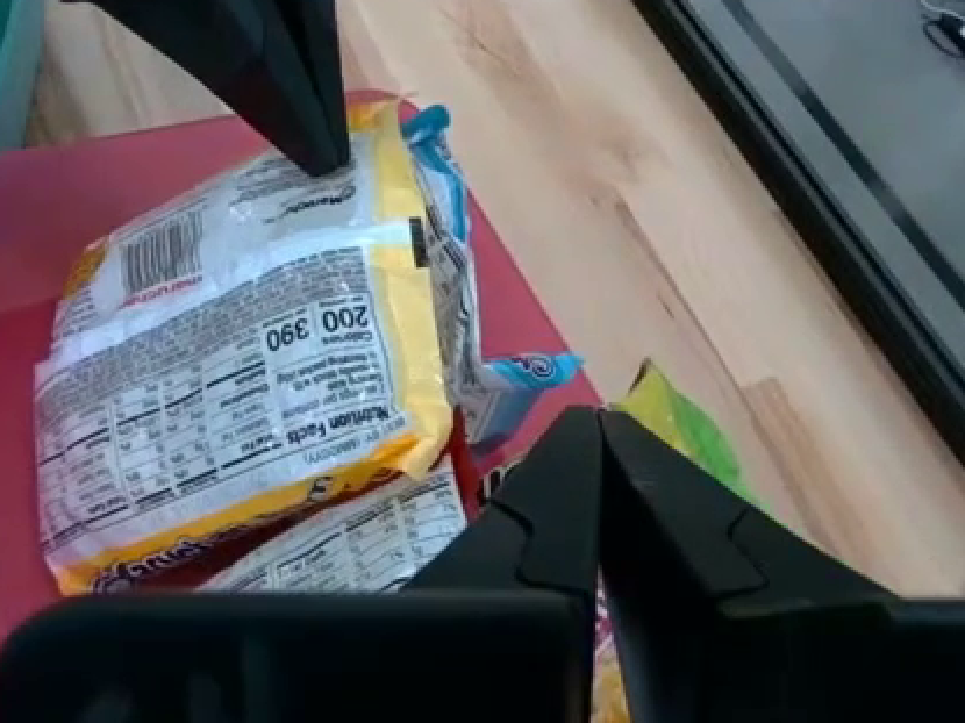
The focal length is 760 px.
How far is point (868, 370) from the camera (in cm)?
38.4
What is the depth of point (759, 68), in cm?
215.3
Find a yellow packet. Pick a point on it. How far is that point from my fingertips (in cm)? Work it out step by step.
Where the fingertips would meet: at (600, 442), depth ~ 10.9 cm
Yellow packet: at (240, 375), depth ~ 19.9 cm
Forward = object depth - fingertip depth = 19.9 - 10.9 = 9.0 cm
Right of the fingertips ~ -8.5 cm
Down from the fingertips ~ -0.2 cm
Straight-line distance = sqrt(forward**2 + right**2 + down**2) = sqrt(9.0**2 + (-8.5)**2 + (-0.2)**2) = 12.4 cm
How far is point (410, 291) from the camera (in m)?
0.205
